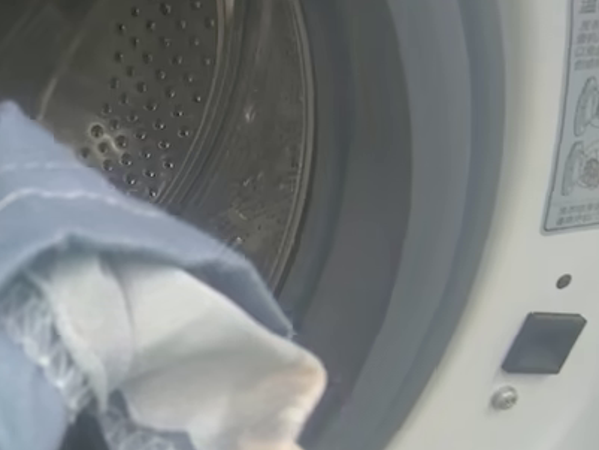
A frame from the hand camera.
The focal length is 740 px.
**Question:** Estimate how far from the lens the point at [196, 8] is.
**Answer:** around 553 millimetres

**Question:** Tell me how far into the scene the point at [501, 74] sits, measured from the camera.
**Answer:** around 224 millimetres

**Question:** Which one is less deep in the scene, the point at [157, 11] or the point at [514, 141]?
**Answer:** the point at [514, 141]

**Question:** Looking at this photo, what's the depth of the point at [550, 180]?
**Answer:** around 249 millimetres

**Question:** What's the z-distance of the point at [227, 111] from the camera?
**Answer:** around 588 millimetres

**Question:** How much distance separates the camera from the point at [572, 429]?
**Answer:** around 298 millimetres

